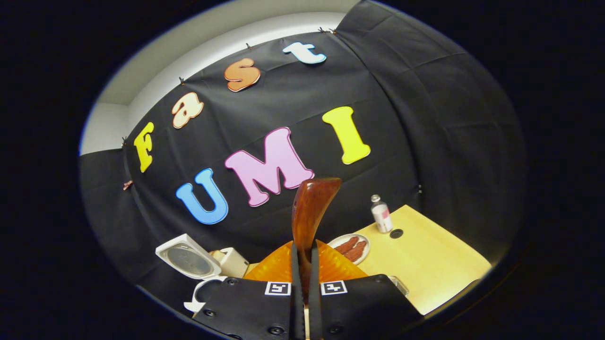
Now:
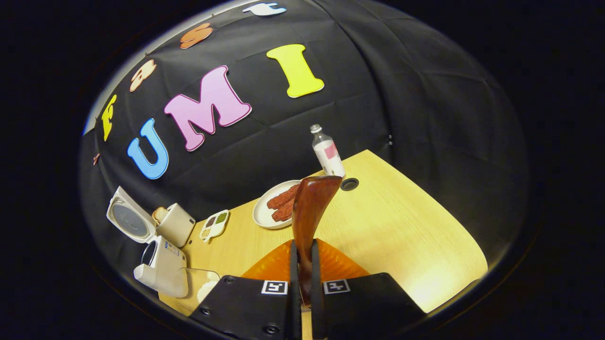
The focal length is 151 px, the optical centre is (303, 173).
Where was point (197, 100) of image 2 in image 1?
[262, 160]
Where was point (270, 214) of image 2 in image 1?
hidden
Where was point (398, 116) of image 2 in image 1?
[426, 169]
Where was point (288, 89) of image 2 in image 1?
[342, 156]
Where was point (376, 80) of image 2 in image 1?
[407, 139]
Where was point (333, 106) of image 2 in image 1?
[378, 169]
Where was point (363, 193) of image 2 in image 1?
[409, 239]
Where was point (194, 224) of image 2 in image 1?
[247, 265]
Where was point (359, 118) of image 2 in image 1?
[397, 176]
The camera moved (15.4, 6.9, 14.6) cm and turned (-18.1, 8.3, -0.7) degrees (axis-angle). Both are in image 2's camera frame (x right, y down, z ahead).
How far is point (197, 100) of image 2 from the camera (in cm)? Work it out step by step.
Match in image 1: (262, 160)
Lens distortion: too large to triangulate
Depth ~ 43.5 cm
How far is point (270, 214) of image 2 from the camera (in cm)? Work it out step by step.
Match in image 1: hidden, so can't triangulate
Depth ~ 42.8 cm
